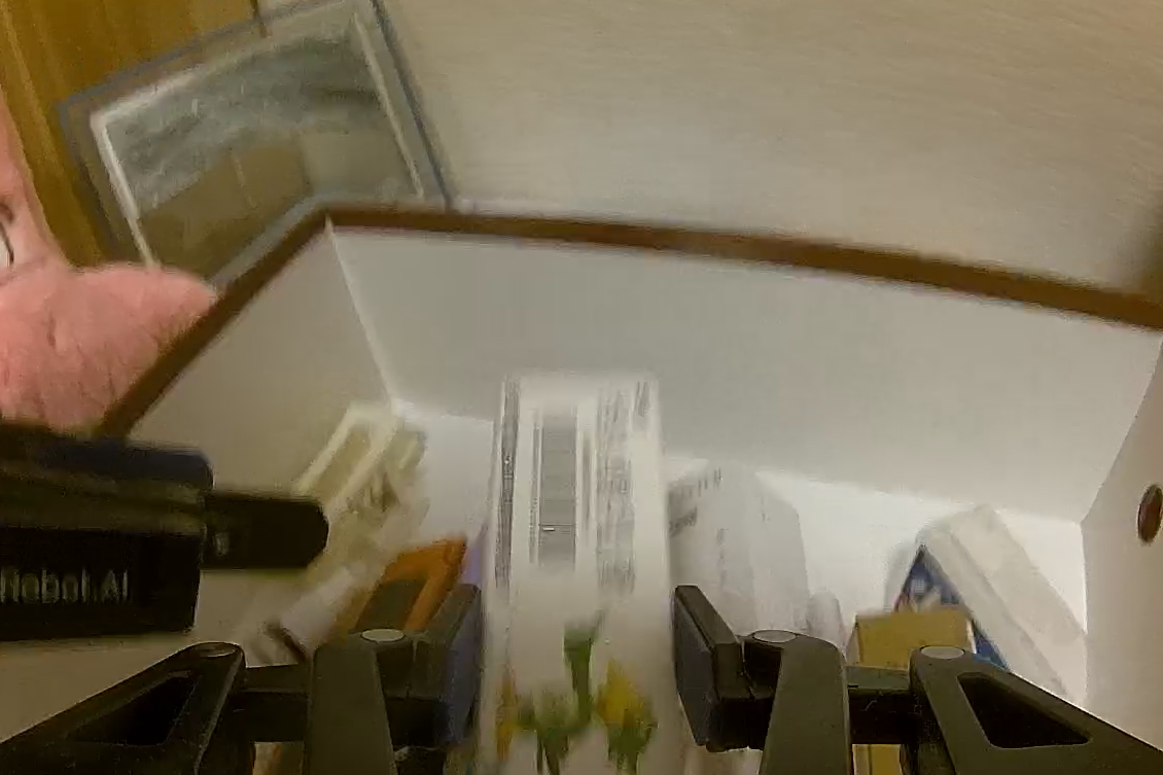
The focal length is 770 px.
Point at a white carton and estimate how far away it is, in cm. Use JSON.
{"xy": [580, 712], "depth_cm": 12.0}
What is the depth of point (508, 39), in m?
0.448
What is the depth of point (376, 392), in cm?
37.4
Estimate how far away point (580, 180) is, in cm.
50.1
